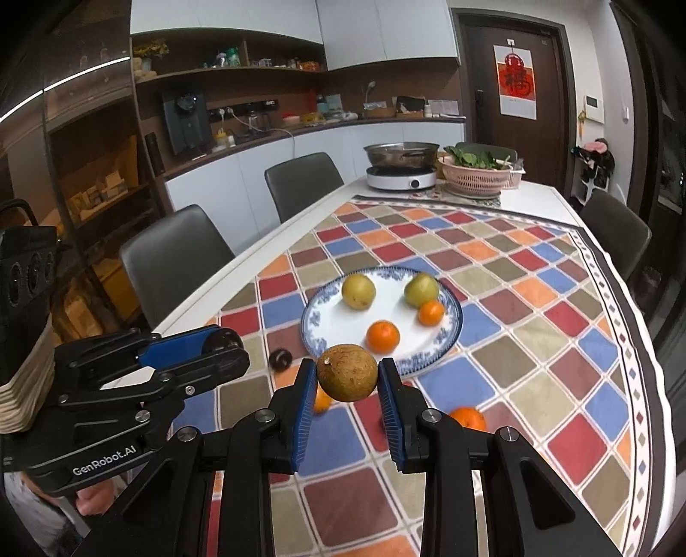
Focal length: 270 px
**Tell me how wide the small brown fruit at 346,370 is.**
2.7 centimetres

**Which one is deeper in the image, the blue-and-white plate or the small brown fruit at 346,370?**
The blue-and-white plate

